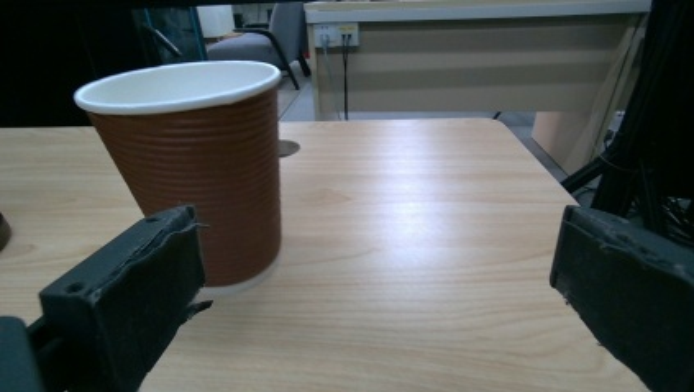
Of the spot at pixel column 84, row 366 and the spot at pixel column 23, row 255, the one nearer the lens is the spot at pixel column 84, row 366.
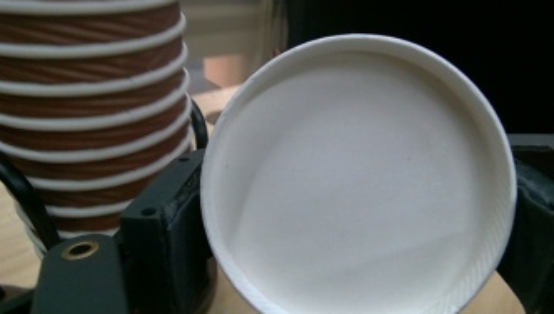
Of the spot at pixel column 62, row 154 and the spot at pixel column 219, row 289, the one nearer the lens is the spot at pixel column 62, row 154.
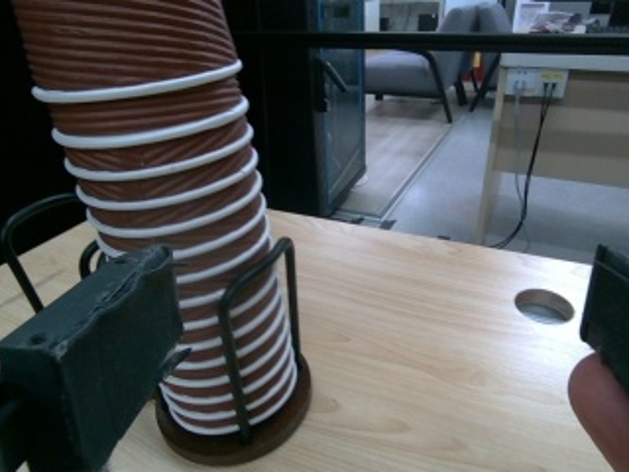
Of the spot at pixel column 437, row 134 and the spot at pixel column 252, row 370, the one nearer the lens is the spot at pixel column 252, row 370.
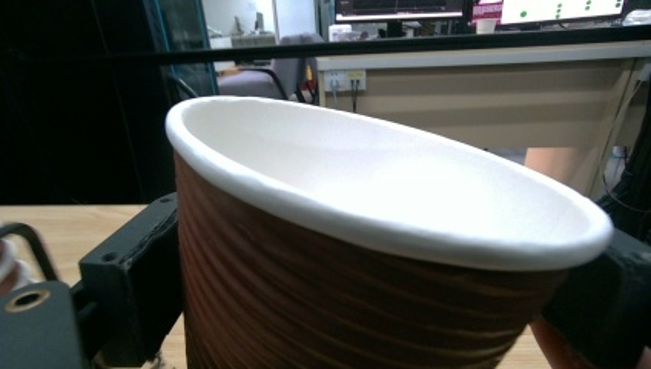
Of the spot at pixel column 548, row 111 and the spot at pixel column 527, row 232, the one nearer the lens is the spot at pixel column 527, row 232.
